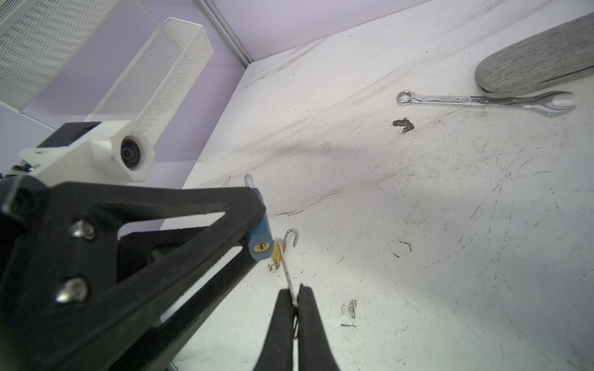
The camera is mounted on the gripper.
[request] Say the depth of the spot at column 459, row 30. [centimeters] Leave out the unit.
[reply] 33.1
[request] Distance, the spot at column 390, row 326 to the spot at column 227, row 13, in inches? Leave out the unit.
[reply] 31.1
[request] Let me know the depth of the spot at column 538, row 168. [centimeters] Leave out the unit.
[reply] 21.0
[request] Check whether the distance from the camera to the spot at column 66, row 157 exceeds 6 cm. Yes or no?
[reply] Yes.
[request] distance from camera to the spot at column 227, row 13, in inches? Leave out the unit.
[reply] 24.5
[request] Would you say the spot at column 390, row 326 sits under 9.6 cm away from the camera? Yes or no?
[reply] No.
